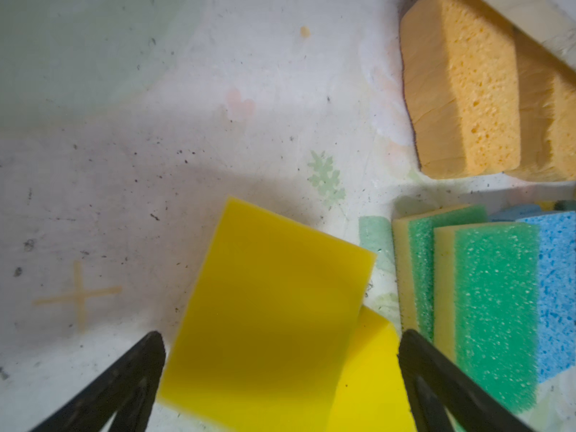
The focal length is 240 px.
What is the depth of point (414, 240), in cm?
15.4
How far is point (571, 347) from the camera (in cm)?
19.6
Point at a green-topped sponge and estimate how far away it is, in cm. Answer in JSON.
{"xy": [485, 255], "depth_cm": 14.2}
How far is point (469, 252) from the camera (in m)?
0.137
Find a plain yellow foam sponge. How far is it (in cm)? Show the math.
Location: (257, 359)
Endpoints: (191, 298), (345, 355)
Size in the image = √((345 − 191)² + (355 − 298)²) = 164 px
True size ≈ 6.7 cm
Depth = focal length × true size ÷ size in the image = 240 × 6.7 ÷ 164 = 9.8 cm
